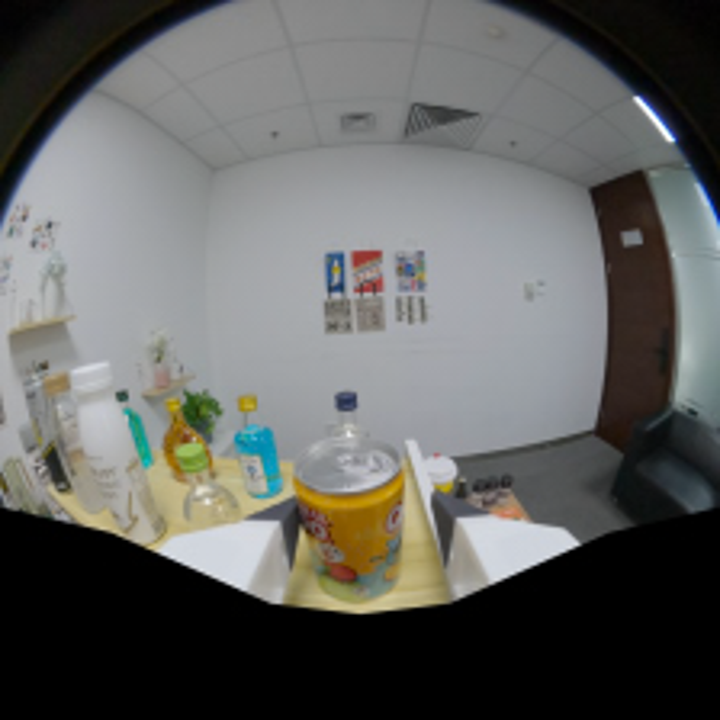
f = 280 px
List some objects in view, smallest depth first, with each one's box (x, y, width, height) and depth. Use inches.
- clear bottle green cap: [174, 444, 35, 28]; 5.0 in
- clear bottle blue cap: [334, 392, 23, 19]; 8.8 in
- blue liquid bottle: [235, 395, 48, 103]; 8.8 in
- amber glass bottle: [164, 399, 51, 83]; 9.3 in
- teal bottle: [116, 389, 38, 80]; 9.9 in
- green potted plant: [183, 389, 42, 55]; 50.6 in
- colorful wall poster: [395, 251, 33, 41]; 72.1 in
- colorful wall poster: [354, 251, 28, 45]; 72.2 in
- colorful wall poster: [325, 251, 22, 45]; 72.7 in

